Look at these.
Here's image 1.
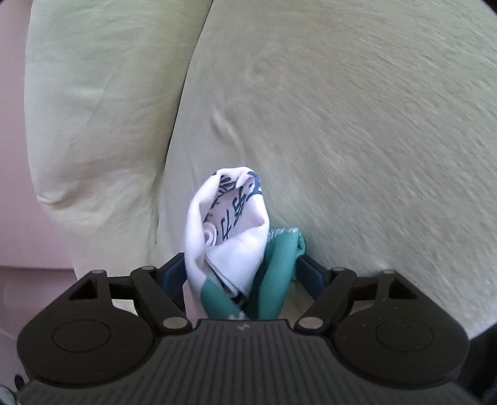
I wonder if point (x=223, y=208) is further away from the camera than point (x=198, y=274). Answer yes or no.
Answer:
yes
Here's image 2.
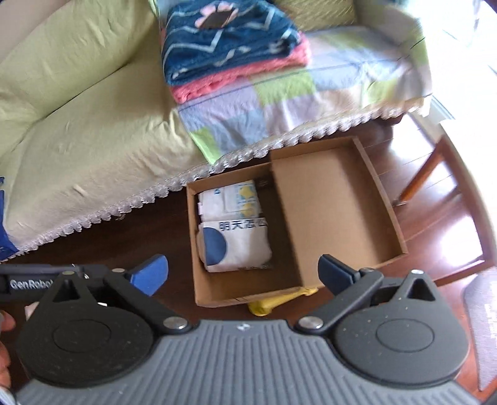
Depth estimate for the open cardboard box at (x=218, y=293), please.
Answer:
The camera is 20.7 in from the open cardboard box at (x=218, y=293).
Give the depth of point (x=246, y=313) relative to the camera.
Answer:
The camera is 26.2 in from point (x=246, y=313).
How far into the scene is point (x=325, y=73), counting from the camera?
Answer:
About 21.3 in from the camera.
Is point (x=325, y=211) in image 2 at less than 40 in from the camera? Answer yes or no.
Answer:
yes
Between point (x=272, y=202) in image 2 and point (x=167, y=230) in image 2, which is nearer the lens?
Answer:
Point (x=272, y=202) in image 2 is the nearer one.
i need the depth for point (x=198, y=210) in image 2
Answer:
The camera is 21.8 in from point (x=198, y=210) in image 2.
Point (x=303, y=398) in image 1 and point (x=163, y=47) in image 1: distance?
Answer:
They're about 17.7 in apart.
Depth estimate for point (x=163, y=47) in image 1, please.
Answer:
Estimated at 12.3 in.
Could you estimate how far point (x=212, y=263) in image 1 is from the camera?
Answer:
Around 4.5 in.
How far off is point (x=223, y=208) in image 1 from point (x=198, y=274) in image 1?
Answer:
2.0 in or so.
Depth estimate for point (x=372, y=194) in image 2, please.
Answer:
19.3 in.
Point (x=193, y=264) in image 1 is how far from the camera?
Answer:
I'd say 4.3 in.
